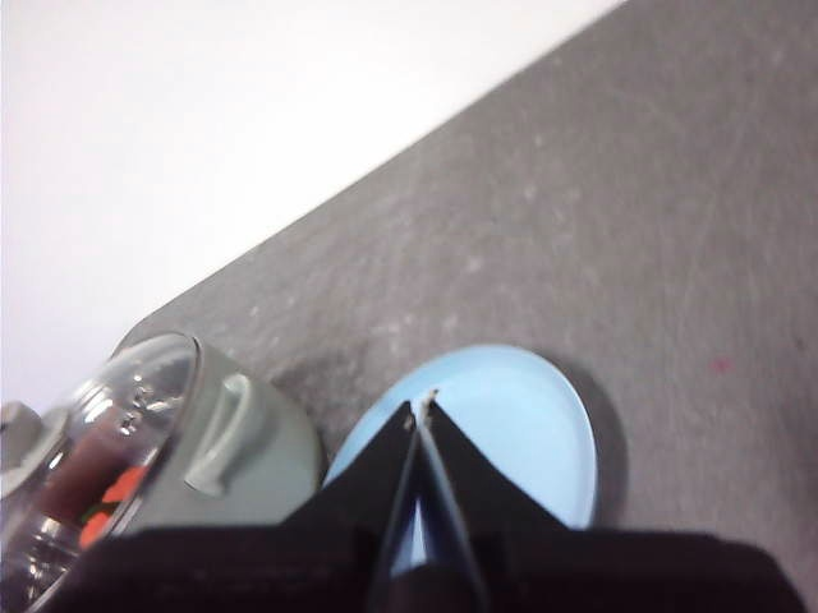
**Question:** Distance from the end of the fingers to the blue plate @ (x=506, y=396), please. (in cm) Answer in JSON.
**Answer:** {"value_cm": 25.3}

